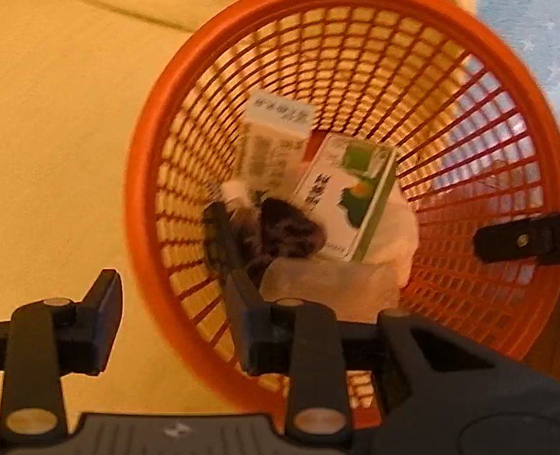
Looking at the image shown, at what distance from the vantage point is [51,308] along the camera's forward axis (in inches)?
3.80

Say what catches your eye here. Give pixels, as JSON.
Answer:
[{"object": "white box", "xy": [276, 138]}, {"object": "green-and-white box", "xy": [348, 204]}]

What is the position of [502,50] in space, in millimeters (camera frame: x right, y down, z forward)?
(117, -84, 226)

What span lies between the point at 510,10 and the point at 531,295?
17.42 inches

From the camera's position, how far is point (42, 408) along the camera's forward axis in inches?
2.49

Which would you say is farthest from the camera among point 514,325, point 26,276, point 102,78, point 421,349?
point 102,78

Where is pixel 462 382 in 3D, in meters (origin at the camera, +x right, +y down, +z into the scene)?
(0.030, 0.025, 0.075)

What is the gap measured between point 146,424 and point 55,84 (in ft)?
1.315

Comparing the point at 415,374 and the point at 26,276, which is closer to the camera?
the point at 415,374

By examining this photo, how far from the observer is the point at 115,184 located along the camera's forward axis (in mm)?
378

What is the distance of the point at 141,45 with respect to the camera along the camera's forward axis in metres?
0.423

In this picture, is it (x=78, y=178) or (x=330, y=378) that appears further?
(x=78, y=178)

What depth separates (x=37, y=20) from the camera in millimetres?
405

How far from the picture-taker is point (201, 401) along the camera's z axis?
0.344 metres

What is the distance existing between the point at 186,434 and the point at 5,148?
37.6 centimetres

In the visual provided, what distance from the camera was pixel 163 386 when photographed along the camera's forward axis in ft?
1.114

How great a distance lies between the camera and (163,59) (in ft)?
1.393

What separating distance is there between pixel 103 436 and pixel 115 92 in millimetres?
390
